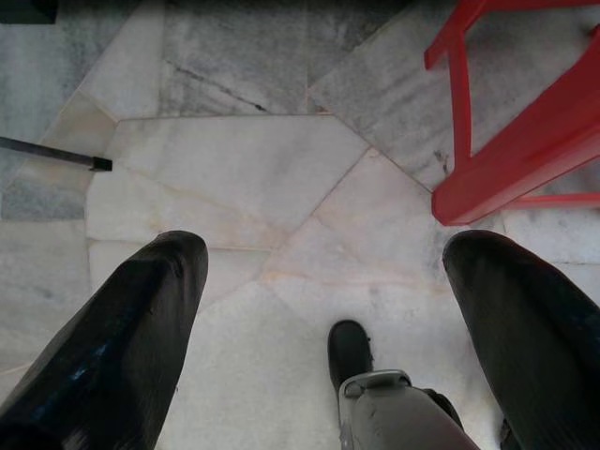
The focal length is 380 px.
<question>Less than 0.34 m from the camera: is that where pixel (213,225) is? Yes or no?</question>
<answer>no</answer>
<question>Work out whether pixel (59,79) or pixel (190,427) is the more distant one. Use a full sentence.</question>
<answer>Comparing pixel (190,427) and pixel (59,79), the more distant object is pixel (59,79).</answer>
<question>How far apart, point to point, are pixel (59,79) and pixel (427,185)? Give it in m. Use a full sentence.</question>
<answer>The distance separating pixel (59,79) and pixel (427,185) is roughly 0.733 m.</answer>
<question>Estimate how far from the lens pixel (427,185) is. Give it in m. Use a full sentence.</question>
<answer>As far as I can tell, pixel (427,185) is 0.658 m from the camera.</answer>
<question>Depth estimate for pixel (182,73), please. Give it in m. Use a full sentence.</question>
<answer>Seen from the camera, pixel (182,73) lies at a depth of 0.725 m.</answer>
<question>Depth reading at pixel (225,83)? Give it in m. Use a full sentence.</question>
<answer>Pixel (225,83) lies at roughly 0.714 m from the camera.</answer>
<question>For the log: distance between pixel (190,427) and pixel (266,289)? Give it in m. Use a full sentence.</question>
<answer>A string stretched from pixel (190,427) to pixel (266,289) would measure 0.262 m.</answer>
